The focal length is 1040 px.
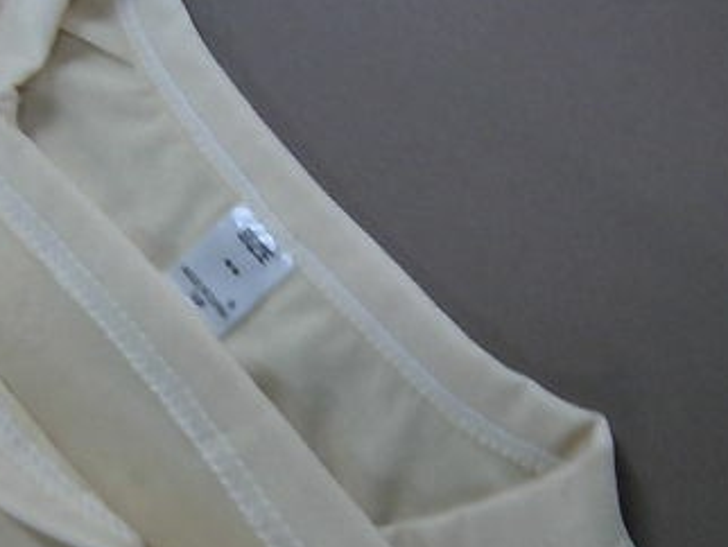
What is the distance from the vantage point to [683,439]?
203 mm

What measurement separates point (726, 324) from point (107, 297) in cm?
13.2

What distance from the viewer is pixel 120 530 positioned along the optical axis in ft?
0.739

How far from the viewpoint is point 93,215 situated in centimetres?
23.9

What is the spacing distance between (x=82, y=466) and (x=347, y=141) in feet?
0.307

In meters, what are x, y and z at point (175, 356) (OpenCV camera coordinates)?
(-0.041, 0.018, 0.227)

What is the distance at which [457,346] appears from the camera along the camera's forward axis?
217 mm

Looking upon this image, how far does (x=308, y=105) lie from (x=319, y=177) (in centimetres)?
1.7

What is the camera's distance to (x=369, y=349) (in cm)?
22.2

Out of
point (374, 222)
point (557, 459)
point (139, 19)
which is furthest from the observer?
point (139, 19)

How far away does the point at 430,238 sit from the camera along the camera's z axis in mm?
223

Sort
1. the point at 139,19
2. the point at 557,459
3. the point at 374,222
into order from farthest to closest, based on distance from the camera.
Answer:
the point at 139,19
the point at 374,222
the point at 557,459

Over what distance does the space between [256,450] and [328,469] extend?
0.62 inches

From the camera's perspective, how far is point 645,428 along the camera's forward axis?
20.5cm

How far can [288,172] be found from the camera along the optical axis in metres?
0.234

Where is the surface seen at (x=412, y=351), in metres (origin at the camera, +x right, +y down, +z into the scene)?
(0.010, 0.016, 0.220)

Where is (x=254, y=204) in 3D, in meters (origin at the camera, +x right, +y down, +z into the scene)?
(-0.025, -0.015, 0.235)

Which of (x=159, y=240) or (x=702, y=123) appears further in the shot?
(x=159, y=240)

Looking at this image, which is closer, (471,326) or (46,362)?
(471,326)

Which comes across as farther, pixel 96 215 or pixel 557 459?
pixel 96 215

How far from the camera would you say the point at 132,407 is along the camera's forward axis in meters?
0.229

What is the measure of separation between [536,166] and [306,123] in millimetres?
53

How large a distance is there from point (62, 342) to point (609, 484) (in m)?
0.124
